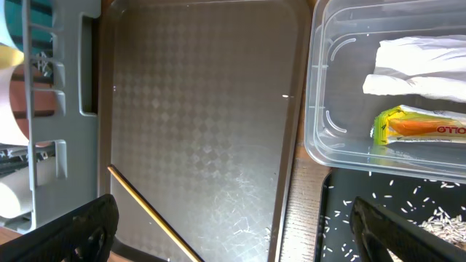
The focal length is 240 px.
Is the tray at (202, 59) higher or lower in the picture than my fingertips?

In the picture, the tray at (202, 59) appears higher than the fingertips.

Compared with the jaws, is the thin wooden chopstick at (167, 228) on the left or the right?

The thin wooden chopstick at (167, 228)? left.

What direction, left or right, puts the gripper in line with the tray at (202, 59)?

The tray at (202, 59)? left.

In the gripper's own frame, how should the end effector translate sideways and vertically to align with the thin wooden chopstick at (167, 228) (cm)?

You'd move 9.8 cm to the left and 21.6 cm down.

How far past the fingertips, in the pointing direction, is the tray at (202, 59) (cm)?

25.2 cm.

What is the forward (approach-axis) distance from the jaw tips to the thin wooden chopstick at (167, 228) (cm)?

Roughly 19.2 cm.

